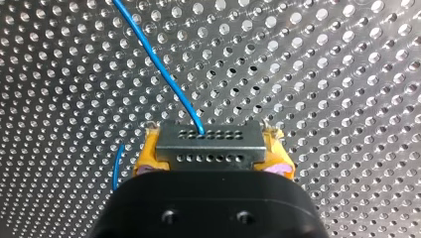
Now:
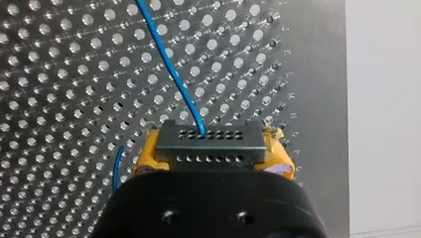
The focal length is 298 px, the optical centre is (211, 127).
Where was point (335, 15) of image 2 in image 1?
out of view
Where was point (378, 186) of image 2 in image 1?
out of view
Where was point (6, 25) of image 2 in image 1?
out of view
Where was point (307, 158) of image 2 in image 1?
out of view
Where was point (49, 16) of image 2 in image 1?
out of view
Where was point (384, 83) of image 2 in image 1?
out of view
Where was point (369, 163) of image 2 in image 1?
out of view
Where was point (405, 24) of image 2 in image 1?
out of view
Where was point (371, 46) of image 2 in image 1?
out of view
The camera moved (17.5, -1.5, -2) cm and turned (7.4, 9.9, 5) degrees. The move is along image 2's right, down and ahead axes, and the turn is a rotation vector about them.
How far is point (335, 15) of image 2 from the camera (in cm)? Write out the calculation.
Match in image 1: out of view, so can't triangulate
Depth by eye ≈ 27.3 cm
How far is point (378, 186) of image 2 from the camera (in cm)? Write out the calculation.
Match in image 1: out of view, so can't triangulate
Depth by eye ≈ 39.5 cm
